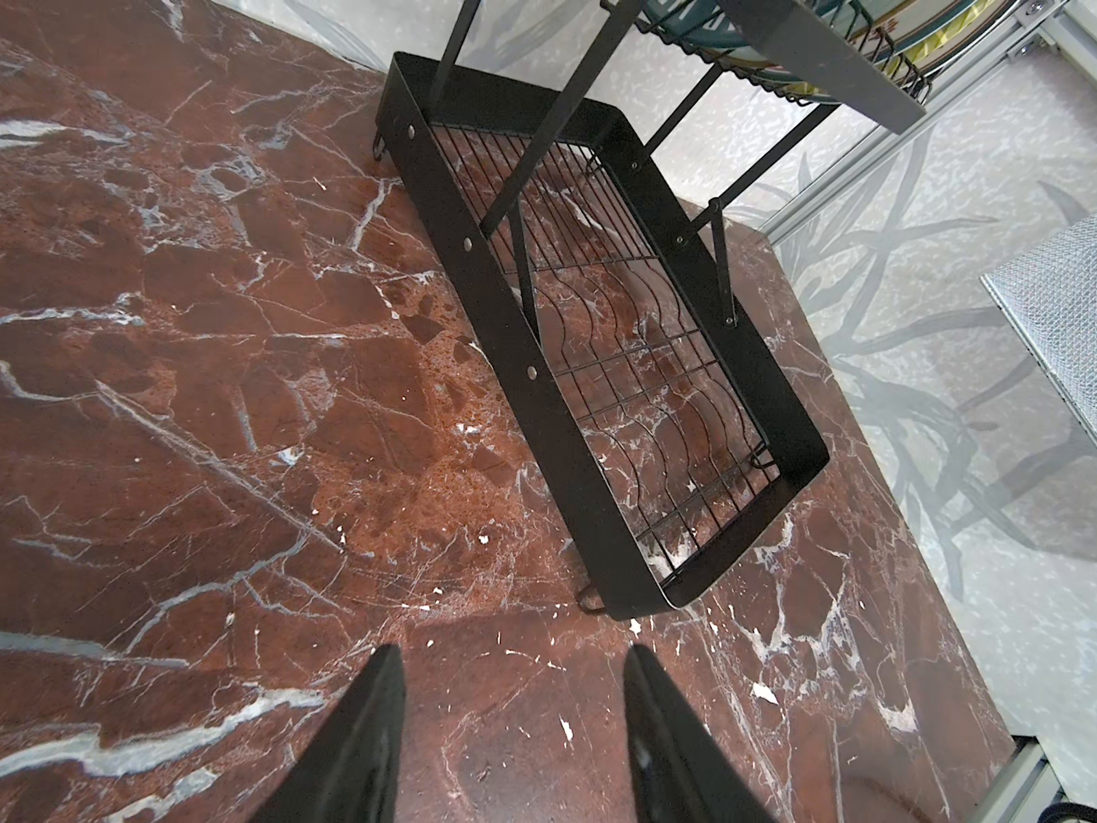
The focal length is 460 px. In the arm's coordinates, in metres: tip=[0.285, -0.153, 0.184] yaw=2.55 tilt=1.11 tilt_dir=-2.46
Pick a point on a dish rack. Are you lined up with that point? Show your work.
Dish rack: at (667, 426)
Going straight down, the gripper lands at: (336, 696)
Offset right in the image ≈ 0.258 m
Offset up in the image ≈ 0.211 m
Image right, in the arm's axes = (cos(yaw), sin(yaw)) = (cos(2.55), sin(2.55)) = (-0.830, 0.558)
Image up, in the arm's axes = (-sin(yaw), cos(yaw)) = (-0.558, -0.830)
Move = offset right × image right + offset up × image up = 0.258 × (-0.830, 0.558) + 0.211 × (-0.558, -0.830) = (-0.332, -0.031) m
Goal = tip + move = (0.285, -0.153) + (-0.332, -0.031) = (-0.047, -0.184) m
Distance to move = √((-0.332)² + (-0.031)²) = 0.333 m
Lined up (within 0.02 m)? 0.333 ≥ 0.02, so no
